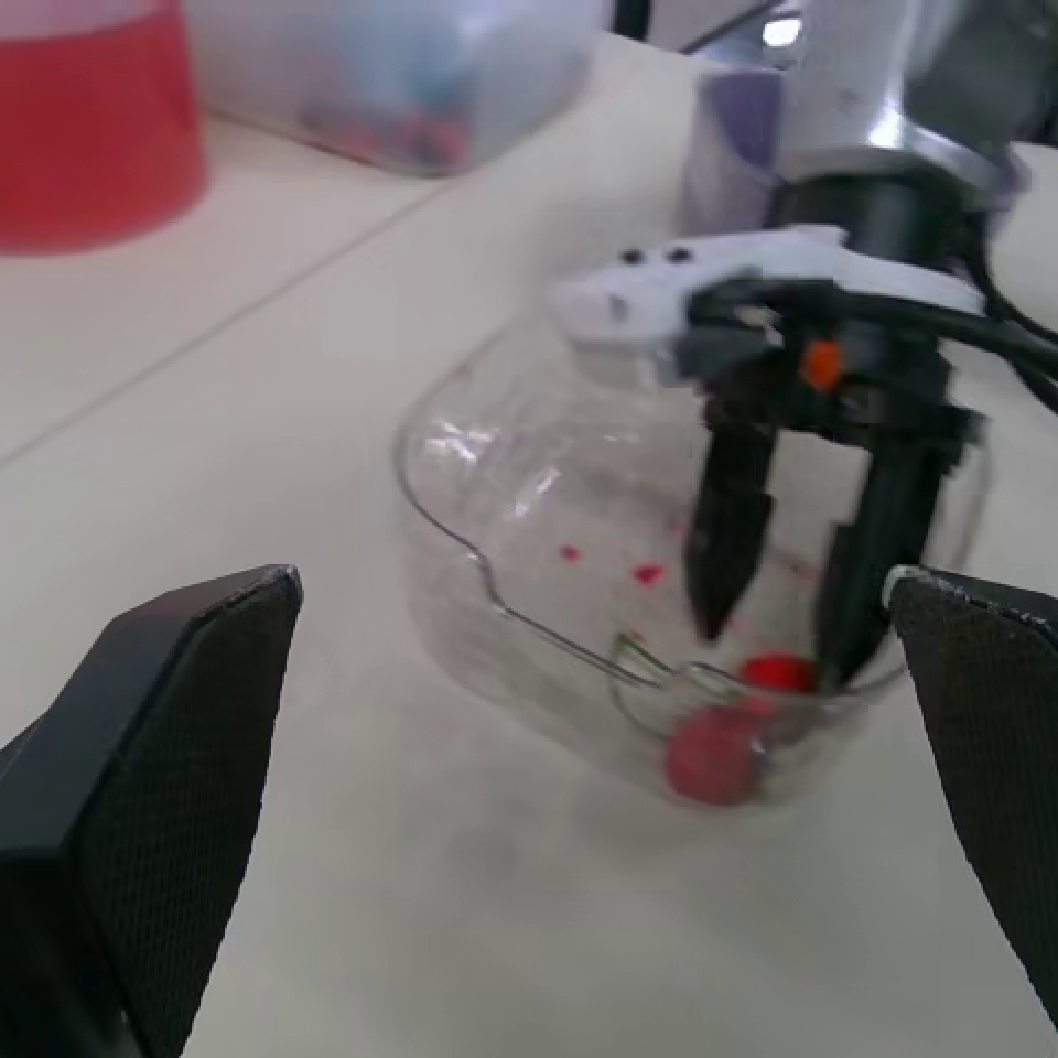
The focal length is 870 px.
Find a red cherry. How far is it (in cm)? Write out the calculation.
Position in the image: (715, 759)
Edges: (666, 756), (759, 756)
Span in pixels = 759 − 666 = 93 px
Physical span ≈ 2.5 cm
Depth = focal length × physical span ÷ span in pixels = 870 × 2.5 ÷ 93 = 23.4 cm
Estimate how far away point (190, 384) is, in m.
0.371
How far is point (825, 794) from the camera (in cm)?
25.3
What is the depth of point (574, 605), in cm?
29.6
